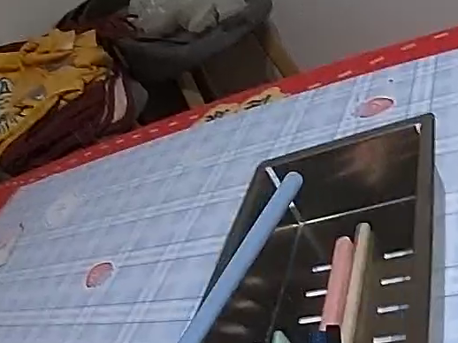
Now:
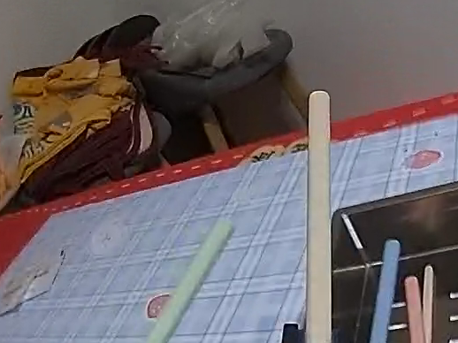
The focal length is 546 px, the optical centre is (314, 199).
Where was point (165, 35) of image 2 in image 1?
[141, 3]
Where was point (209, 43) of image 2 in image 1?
[184, 9]
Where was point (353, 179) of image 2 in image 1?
[300, 132]
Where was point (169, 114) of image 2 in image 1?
[146, 82]
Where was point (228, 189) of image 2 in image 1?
[179, 151]
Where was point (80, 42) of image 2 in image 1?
[57, 17]
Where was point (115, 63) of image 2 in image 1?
[91, 33]
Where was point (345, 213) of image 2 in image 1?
[269, 165]
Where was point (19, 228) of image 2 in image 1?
out of view
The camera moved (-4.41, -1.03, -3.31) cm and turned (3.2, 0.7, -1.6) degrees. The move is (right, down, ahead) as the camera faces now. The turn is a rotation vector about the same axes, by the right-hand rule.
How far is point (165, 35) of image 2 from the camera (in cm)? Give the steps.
In image 1: (141, 3)
Lens distortion: too large to triangulate
Depth by eye ~ 110.0 cm
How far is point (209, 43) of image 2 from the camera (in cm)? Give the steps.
In image 1: (184, 9)
Lens distortion: too large to triangulate
Depth by eye ~ 103.8 cm
